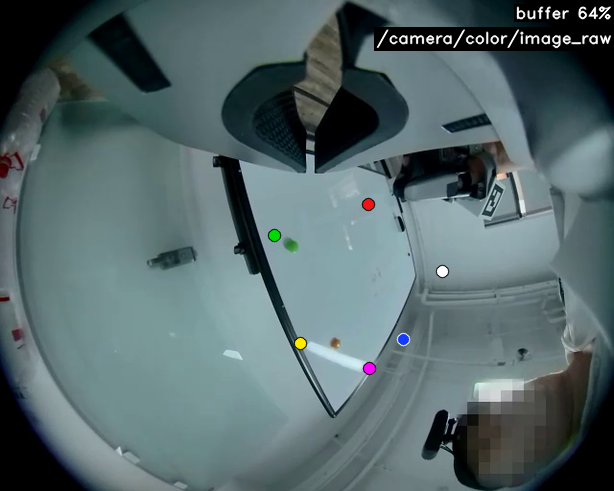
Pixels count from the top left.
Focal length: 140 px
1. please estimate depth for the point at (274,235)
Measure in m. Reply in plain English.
The point at (274,235) sits about 0.321 m away.
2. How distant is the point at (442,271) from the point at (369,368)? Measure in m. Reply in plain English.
Close to 2.731 m.
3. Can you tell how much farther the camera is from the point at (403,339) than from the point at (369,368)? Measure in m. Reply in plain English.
Roughly 1.664 m.
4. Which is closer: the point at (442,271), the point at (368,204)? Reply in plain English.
The point at (368,204) sits closer.
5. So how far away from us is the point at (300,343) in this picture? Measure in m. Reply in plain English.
It's 0.309 m away.
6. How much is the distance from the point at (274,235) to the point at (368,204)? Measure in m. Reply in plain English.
roughly 0.527 m
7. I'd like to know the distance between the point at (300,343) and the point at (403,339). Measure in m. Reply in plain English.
That's roughly 2.973 m.
